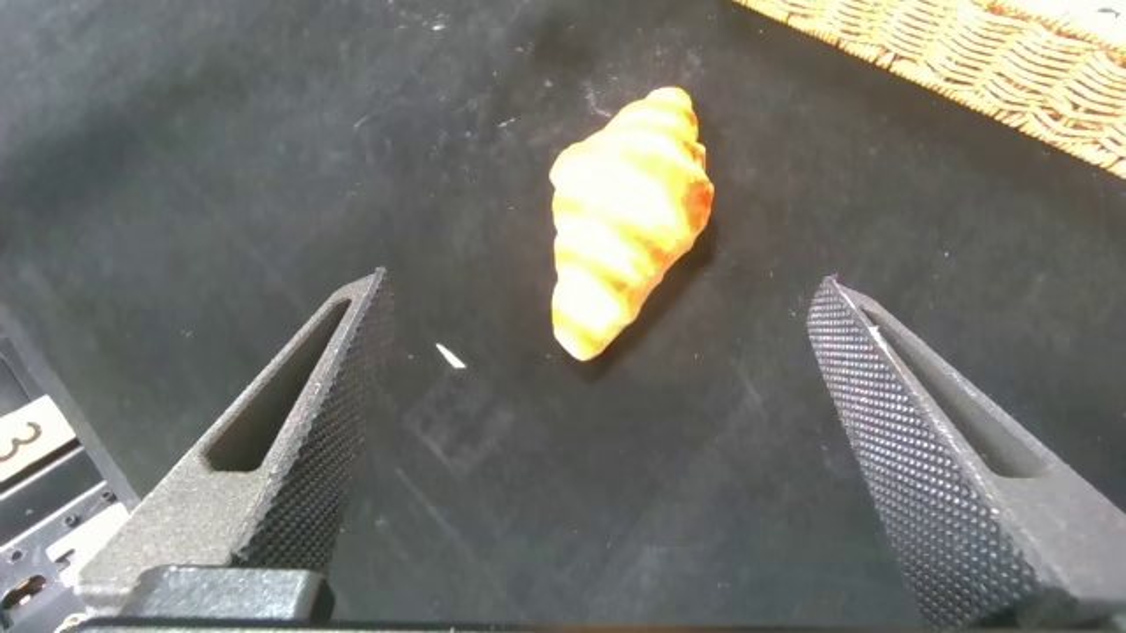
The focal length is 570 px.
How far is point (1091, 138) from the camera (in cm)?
25.3
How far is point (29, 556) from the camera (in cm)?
39.2
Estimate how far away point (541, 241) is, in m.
0.327
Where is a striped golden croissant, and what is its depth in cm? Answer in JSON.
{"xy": [628, 215], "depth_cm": 27.3}
